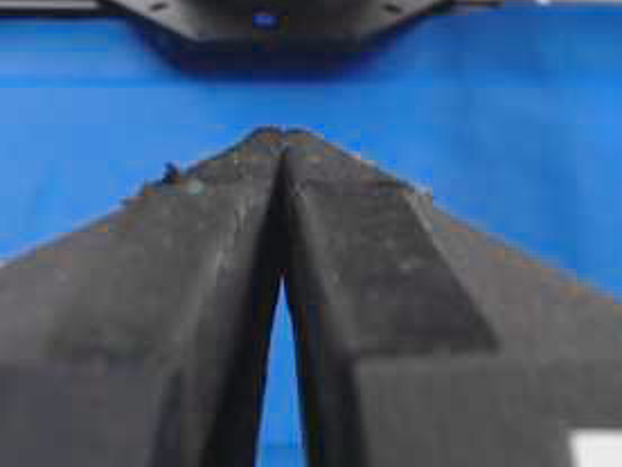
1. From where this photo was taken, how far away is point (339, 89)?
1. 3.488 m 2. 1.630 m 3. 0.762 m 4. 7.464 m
3.
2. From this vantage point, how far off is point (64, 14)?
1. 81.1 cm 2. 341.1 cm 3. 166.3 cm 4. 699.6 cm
1.
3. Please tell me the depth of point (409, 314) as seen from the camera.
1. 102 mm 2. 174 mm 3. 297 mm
1.
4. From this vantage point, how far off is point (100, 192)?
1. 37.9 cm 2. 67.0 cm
2.
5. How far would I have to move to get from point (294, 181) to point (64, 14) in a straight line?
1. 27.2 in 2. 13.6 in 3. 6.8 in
1.
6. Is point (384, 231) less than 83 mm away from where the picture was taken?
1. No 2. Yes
1.
